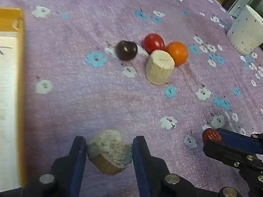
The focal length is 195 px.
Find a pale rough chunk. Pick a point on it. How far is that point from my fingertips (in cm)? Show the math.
Where the fingertips would meet: at (107, 141), depth ≈ 13.1 cm
Pale rough chunk: at (110, 152), depth ≈ 10.4 cm
Ahead = object depth − fingertip depth = 10.4 − 13.1 = -2.7 cm
Right of the fingertips ≈ 0.1 cm
Down from the fingertips ≈ -0.1 cm
Distance = √(ahead² + right² + down²) = √((-2.7)² + 0.1² + (-0.1)²) = 2.7 cm
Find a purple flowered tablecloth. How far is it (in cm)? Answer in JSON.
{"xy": [80, 24], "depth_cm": 25.3}
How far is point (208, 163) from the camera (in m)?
0.198
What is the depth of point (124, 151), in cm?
10.6
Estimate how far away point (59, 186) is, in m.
0.075
